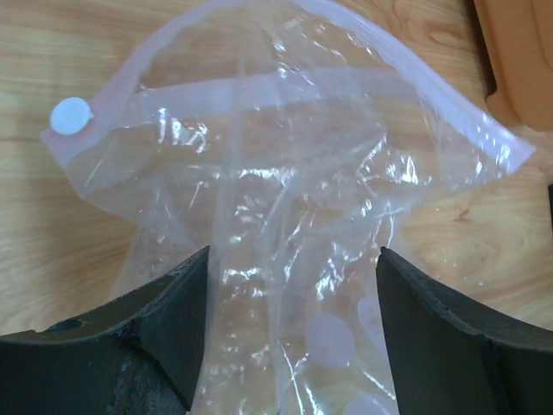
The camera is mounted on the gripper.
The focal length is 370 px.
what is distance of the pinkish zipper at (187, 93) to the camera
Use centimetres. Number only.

20.3

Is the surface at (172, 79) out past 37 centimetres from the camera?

No

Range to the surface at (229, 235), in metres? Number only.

0.214

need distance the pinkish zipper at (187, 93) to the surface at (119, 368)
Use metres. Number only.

0.163

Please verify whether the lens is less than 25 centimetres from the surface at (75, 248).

Yes

